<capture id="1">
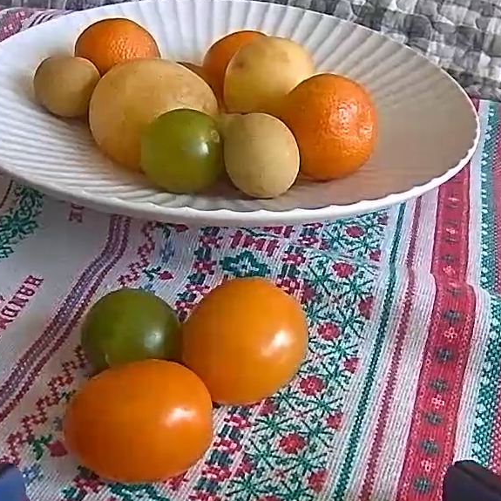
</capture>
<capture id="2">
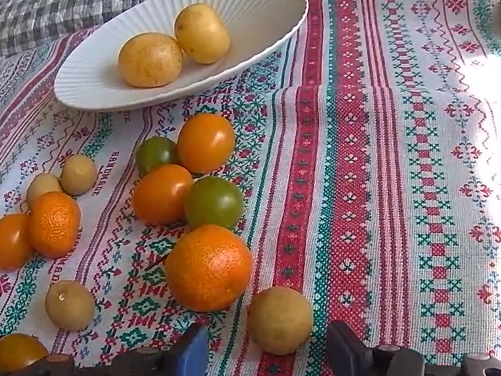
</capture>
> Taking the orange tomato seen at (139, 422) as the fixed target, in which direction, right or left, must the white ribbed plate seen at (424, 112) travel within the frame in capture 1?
Left.
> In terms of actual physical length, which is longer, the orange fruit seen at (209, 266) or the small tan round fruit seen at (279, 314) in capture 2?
The orange fruit.
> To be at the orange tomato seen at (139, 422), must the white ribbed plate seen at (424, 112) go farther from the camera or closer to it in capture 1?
Closer.
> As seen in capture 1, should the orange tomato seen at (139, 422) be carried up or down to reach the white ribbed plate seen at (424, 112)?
Up.
